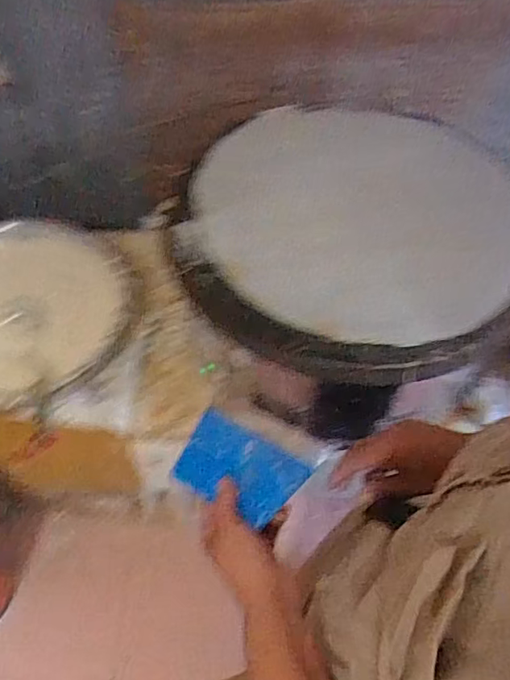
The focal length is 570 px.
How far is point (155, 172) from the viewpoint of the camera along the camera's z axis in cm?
134.6

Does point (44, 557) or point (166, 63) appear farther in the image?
point (44, 557)

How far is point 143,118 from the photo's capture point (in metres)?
1.189

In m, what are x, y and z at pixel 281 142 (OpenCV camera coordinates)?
(0.042, -0.314, 0.926)

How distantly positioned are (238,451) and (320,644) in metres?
0.184

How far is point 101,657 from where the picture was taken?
49.61 inches

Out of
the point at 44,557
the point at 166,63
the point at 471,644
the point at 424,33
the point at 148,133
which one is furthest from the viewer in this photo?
the point at 44,557

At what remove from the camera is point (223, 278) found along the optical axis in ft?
2.588

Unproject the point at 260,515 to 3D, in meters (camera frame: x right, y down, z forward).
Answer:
(0.005, 0.157, 0.504)

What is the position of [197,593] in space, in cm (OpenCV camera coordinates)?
(-13.5, 59.7, 132.0)

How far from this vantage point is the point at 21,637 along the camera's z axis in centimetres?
129.3

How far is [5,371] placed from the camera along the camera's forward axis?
96.1cm

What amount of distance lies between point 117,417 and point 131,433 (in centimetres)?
3.7

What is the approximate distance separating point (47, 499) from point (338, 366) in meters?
0.980

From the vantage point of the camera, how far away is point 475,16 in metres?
0.922

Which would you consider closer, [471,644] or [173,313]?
[471,644]

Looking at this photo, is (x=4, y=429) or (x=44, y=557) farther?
(x=44, y=557)

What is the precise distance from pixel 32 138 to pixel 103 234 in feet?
0.878

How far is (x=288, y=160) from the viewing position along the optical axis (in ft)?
2.994

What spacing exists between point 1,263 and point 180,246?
1.298 feet

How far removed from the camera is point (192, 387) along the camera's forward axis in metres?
0.999

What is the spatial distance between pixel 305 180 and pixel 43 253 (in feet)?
1.620

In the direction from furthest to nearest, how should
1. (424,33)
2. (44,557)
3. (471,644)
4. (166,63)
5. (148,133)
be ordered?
(44,557), (148,133), (166,63), (424,33), (471,644)
